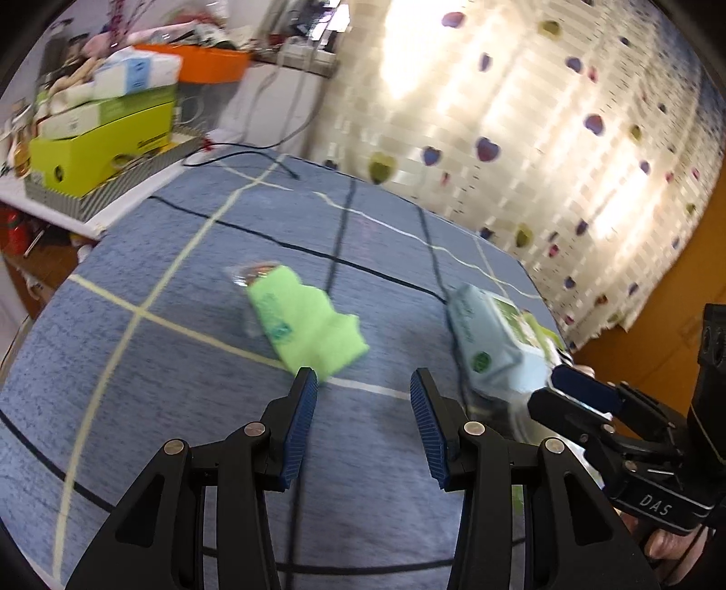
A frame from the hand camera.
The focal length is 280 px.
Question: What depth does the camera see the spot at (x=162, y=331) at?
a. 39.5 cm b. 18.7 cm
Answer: b.

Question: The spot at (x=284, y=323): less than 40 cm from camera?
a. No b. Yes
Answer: b.

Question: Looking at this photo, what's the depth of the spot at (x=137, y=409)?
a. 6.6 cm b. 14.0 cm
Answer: b.

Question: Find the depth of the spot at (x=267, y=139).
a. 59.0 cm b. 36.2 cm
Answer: a.

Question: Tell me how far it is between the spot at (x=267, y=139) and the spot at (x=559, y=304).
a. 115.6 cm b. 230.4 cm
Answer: a.

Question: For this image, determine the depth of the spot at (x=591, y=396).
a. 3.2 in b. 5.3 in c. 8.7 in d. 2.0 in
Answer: b.

